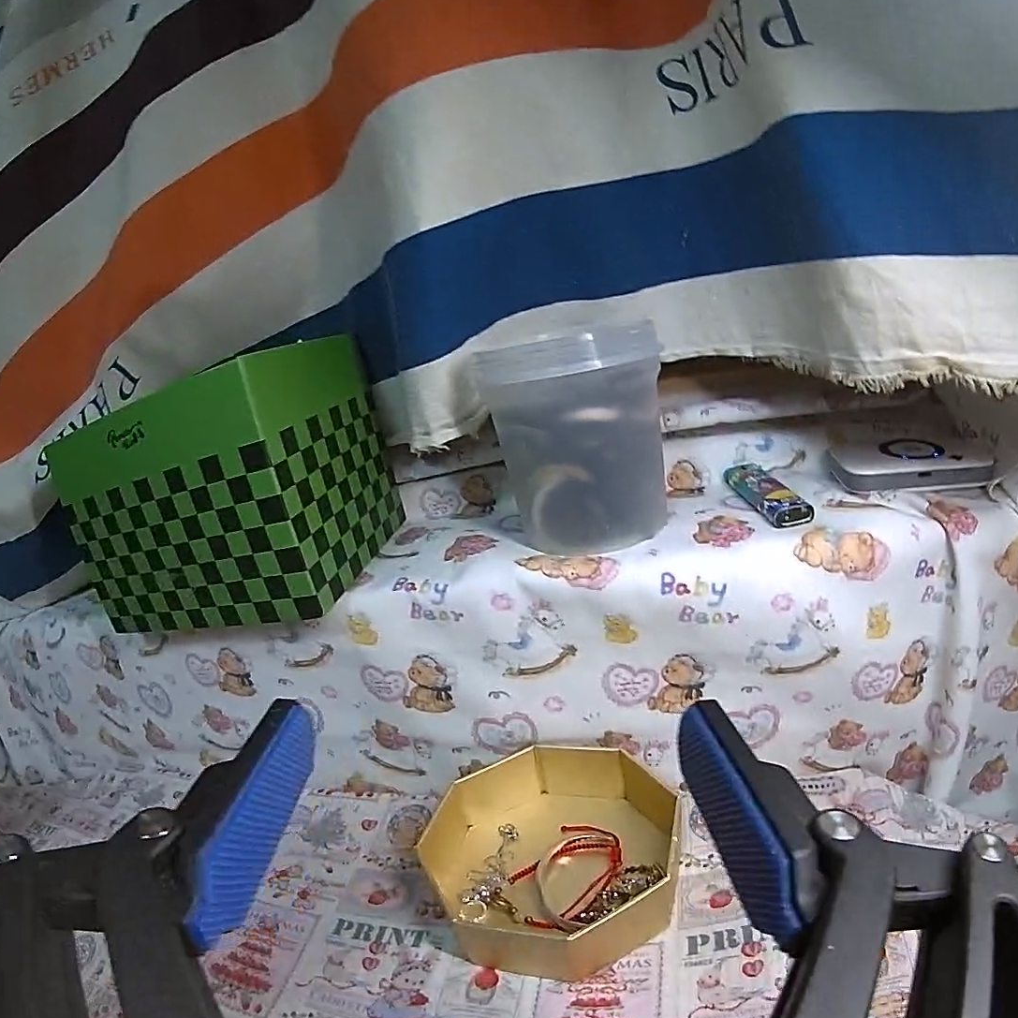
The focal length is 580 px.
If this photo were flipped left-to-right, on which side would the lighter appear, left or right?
left
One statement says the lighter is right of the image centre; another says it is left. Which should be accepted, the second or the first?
the first
